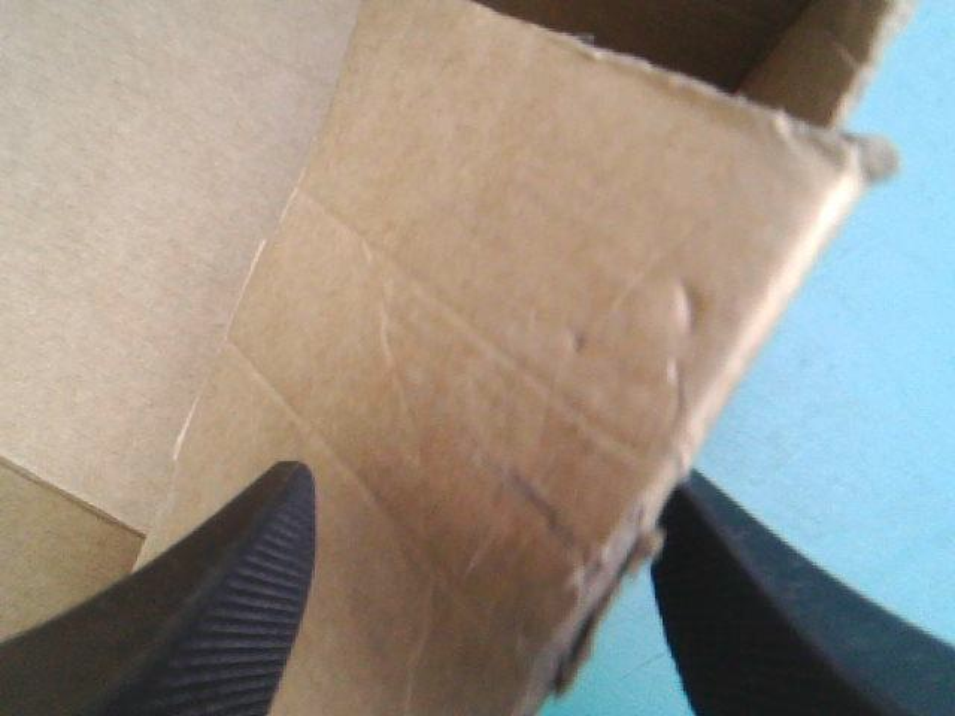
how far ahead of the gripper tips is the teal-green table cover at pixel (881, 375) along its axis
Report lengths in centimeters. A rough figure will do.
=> 9 centimeters.
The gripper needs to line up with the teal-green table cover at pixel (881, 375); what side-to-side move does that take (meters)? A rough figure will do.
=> Right: 0.11 meters.
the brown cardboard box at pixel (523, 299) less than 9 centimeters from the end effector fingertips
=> Yes.
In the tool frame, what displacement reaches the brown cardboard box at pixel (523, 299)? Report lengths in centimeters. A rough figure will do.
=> Right: 1 centimeter, up: 3 centimeters, forward: 2 centimeters.
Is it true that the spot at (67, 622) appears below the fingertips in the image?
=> Yes.
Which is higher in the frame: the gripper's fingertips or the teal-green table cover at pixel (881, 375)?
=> The teal-green table cover at pixel (881, 375) is higher in the frame.
